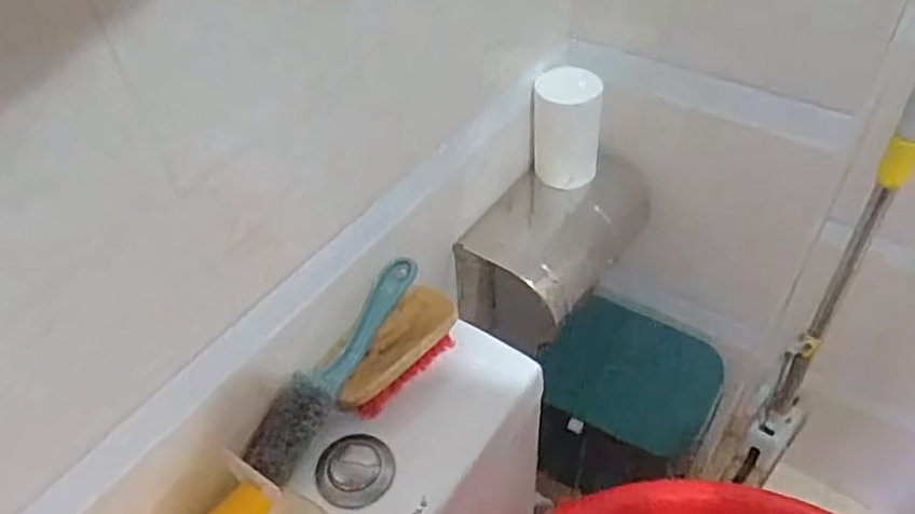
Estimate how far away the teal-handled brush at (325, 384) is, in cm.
54.0
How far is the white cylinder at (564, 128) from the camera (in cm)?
69.2
